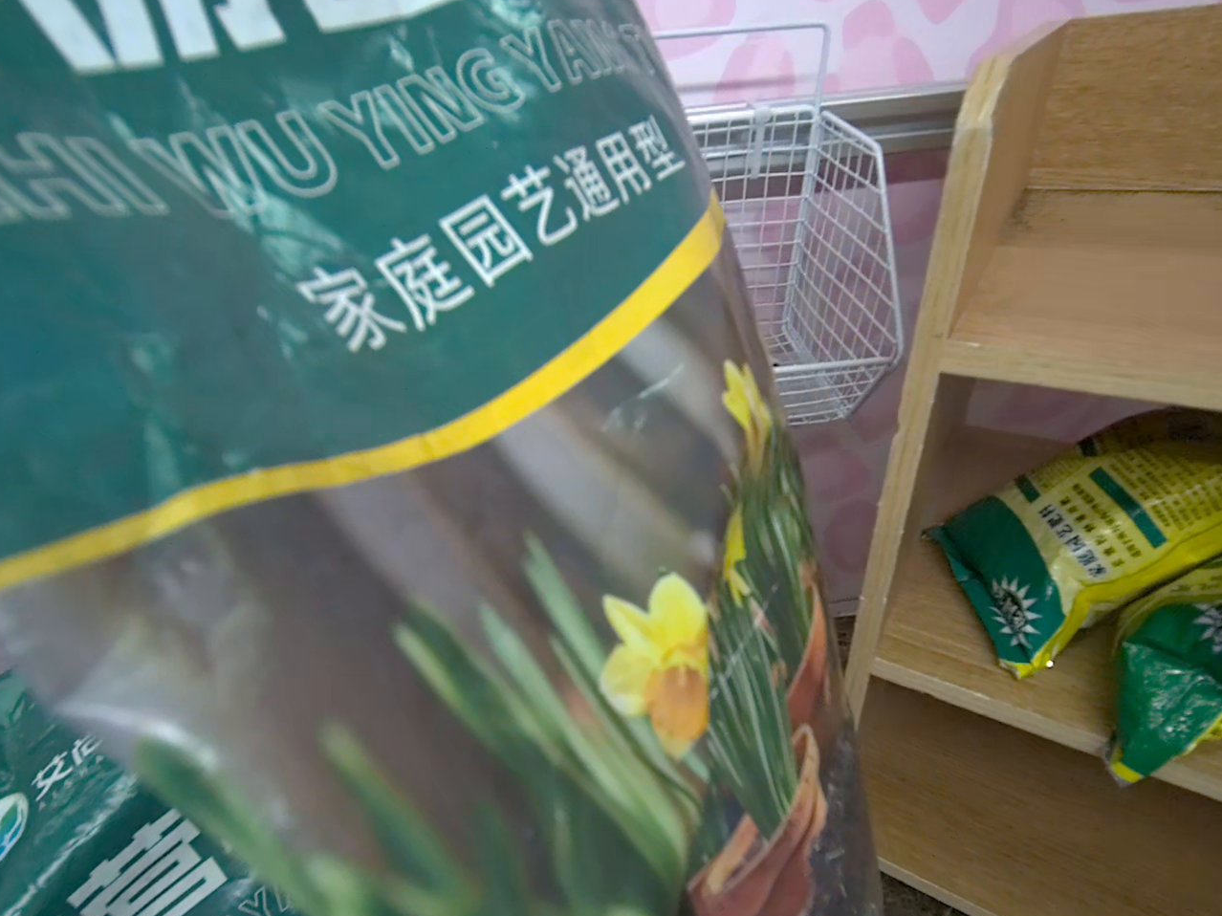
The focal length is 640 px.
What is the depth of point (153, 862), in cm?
18.9
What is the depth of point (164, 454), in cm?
6.2
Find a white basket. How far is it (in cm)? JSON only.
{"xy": [798, 171], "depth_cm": 40.1}
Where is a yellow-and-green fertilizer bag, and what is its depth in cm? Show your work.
Pixel: (1174, 482)
Endpoints: (1112, 426), (1191, 566)
Size in the image = √((1191 − 1112)² + (566 − 426)²) = 161 px
Physical size ≈ 7.4 cm
Distance = focal length × physical size ÷ size in the image = 640 × 7.4 ÷ 161 = 29.4 cm
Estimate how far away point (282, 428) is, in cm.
7.0
